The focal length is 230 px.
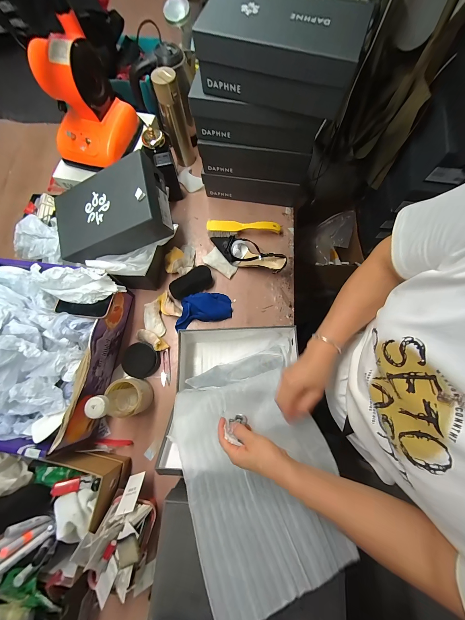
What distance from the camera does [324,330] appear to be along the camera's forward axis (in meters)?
0.390

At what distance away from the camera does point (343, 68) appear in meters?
0.395

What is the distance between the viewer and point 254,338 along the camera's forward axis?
0.626 metres

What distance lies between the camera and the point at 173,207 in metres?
0.779

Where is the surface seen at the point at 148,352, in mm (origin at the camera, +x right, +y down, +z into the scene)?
(-234, 120, 636)

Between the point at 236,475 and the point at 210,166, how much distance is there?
2.493ft

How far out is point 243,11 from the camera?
42.8 centimetres

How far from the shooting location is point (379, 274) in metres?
0.353

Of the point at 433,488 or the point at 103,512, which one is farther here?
the point at 103,512

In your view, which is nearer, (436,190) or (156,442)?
(156,442)

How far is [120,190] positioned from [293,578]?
780mm

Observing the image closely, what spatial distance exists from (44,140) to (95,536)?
1211mm

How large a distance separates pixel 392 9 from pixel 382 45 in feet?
0.249

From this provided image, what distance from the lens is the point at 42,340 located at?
0.544 metres

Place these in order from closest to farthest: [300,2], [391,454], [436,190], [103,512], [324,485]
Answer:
[391,454] → [324,485] → [300,2] → [103,512] → [436,190]

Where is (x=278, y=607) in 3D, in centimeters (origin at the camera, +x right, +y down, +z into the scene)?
(5.7, 36.5, 26.0)

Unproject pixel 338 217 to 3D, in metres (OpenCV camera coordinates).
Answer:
(0.510, -0.436, 1.074)

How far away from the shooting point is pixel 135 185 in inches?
21.25

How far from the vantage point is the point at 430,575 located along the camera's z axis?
24.0 cm

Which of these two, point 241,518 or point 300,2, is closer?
point 241,518

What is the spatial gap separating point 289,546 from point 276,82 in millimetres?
793

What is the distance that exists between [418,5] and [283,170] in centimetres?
63.0

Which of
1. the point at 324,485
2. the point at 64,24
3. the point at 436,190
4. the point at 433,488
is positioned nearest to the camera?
the point at 433,488
